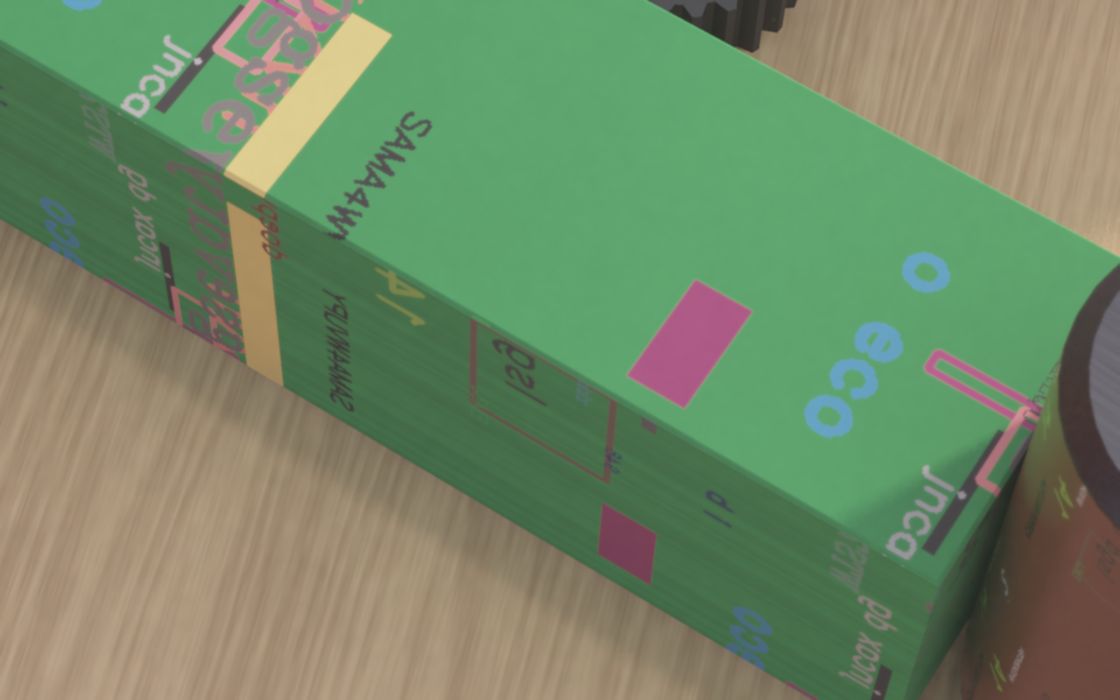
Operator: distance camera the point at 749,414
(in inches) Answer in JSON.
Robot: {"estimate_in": 21.8}
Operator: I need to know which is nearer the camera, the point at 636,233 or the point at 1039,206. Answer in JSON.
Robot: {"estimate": "point at 636,233"}
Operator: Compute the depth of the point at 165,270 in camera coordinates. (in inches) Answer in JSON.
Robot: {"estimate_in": 24.5}
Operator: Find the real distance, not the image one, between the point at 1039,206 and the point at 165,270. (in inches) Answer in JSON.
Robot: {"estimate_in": 6.9}
